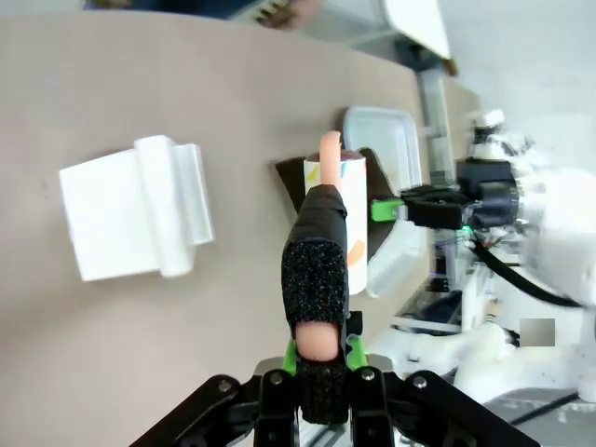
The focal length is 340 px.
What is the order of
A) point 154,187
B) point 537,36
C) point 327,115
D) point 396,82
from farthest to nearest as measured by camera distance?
point 537,36
point 396,82
point 327,115
point 154,187

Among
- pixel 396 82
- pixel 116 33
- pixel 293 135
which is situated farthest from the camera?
pixel 396 82

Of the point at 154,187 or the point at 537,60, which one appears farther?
the point at 537,60

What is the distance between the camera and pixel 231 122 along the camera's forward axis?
39.4cm

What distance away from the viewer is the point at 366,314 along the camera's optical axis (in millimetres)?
657

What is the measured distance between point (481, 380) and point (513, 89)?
332.6 cm

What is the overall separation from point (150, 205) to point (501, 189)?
0.368m

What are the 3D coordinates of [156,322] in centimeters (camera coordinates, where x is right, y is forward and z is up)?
(-14.8, 32.5, -9.9)

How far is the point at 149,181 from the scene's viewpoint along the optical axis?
23.5 centimetres

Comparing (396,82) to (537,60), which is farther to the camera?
(537,60)

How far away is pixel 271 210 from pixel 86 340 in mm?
280

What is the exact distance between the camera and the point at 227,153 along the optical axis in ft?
1.287

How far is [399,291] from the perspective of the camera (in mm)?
777

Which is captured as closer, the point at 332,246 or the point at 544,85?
the point at 332,246

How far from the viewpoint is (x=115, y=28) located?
269mm

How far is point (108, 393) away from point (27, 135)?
0.257m

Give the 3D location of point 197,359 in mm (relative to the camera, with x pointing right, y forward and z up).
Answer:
(-116, 362, -153)

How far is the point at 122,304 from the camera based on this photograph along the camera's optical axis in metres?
0.296

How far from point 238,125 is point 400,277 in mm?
496

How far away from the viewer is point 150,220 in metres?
0.243

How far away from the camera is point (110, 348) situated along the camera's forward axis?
0.282 meters

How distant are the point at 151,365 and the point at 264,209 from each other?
238 millimetres

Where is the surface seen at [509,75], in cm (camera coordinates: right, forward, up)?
(220.6, 278.4, 159.0)
